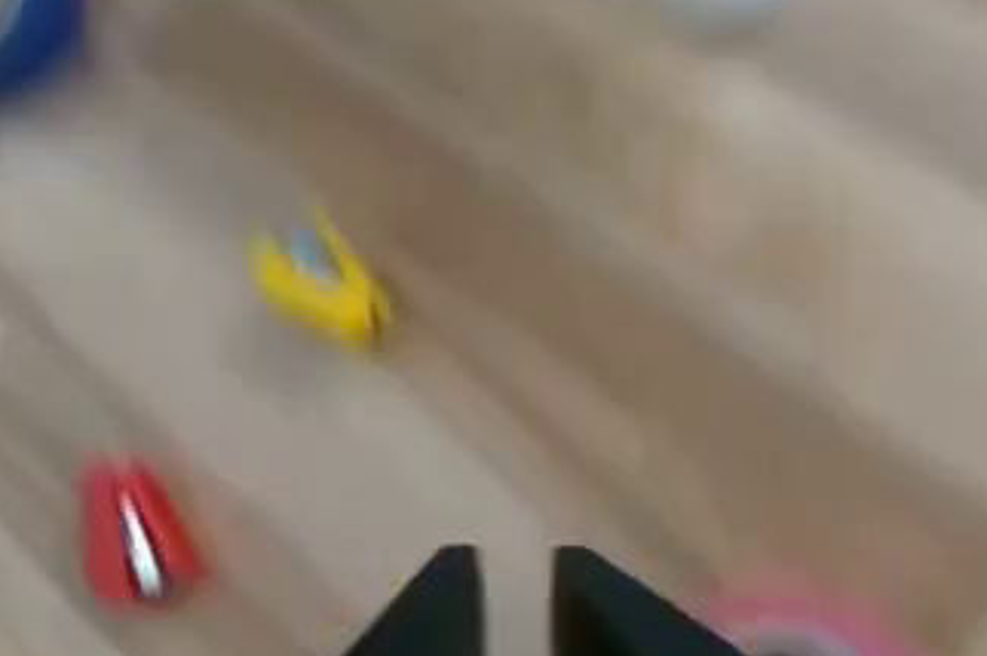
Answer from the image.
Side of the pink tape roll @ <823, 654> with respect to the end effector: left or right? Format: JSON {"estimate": "right"}
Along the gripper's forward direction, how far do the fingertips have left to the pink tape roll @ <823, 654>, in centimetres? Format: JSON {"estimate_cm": 9.6}
